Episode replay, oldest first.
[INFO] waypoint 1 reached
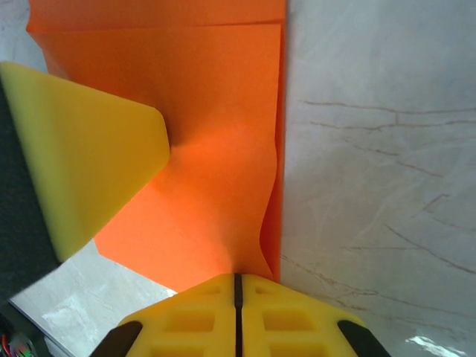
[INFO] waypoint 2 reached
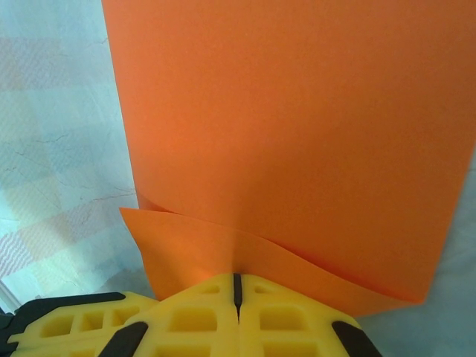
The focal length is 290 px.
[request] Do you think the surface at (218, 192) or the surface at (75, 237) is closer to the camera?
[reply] surface at (218, 192)
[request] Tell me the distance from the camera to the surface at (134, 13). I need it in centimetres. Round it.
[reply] 8
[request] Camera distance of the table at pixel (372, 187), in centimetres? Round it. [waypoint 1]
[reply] 6
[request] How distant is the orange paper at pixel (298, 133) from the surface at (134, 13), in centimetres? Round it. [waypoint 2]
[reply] 6
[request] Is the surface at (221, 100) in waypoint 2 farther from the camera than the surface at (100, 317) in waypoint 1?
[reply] no
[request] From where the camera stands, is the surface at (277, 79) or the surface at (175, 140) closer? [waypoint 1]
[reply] surface at (277, 79)
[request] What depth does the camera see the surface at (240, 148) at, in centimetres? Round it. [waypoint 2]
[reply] 8
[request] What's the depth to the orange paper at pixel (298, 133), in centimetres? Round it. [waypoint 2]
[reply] 6
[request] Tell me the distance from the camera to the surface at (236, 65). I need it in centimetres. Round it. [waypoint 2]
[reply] 7
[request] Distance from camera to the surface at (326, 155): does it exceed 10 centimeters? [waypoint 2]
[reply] no
